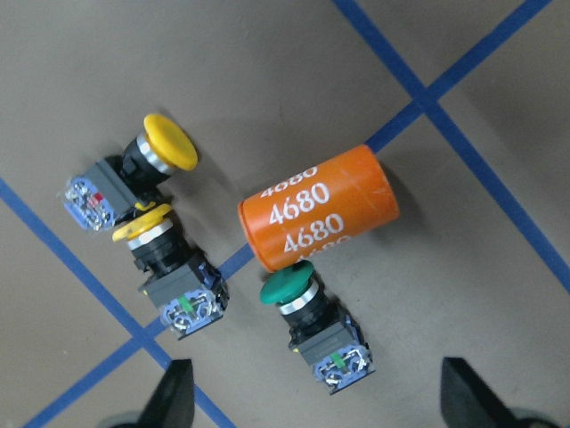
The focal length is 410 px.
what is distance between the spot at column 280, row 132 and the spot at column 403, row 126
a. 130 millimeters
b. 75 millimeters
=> b
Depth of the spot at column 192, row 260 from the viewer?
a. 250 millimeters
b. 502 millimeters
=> a
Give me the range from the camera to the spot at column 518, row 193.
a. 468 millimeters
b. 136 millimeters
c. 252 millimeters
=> c
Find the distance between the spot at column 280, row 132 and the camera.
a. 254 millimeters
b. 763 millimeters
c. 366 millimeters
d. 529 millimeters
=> a
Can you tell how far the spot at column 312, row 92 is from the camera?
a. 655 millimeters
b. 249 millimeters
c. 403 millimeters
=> b
